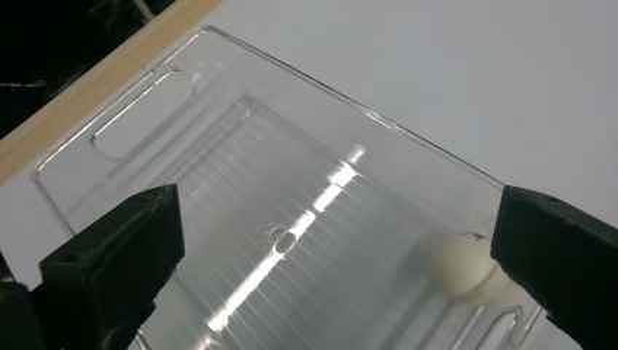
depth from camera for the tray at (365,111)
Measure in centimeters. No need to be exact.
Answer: It's about 27 cm away.
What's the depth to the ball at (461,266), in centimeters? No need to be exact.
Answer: The camera is 18 cm from the ball at (461,266).
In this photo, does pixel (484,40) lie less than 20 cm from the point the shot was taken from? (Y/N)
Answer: N
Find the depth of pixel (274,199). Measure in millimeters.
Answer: The depth is 252 mm.
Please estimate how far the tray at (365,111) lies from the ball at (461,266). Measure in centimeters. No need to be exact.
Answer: Approximately 15 cm.
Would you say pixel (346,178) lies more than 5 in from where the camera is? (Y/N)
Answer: Y
